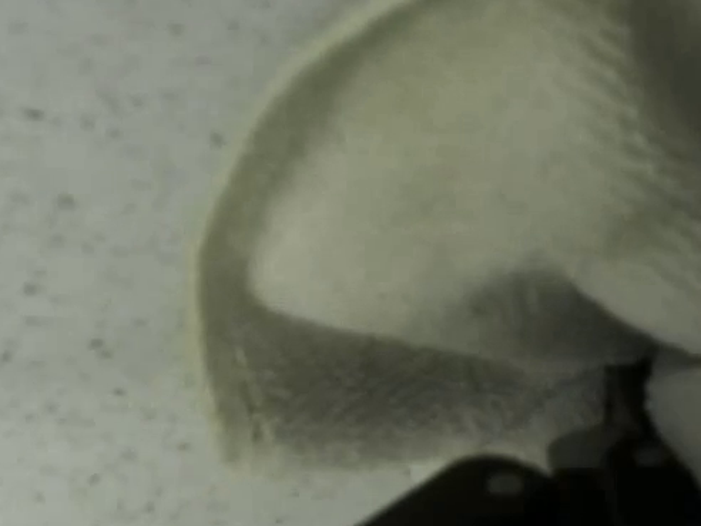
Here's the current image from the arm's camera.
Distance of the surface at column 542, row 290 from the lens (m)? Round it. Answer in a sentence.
It's roughly 0.14 metres from the lens.
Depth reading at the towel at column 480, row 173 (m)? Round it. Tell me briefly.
Somewhere near 0.13 metres.
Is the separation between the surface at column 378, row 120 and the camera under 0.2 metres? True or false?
True.
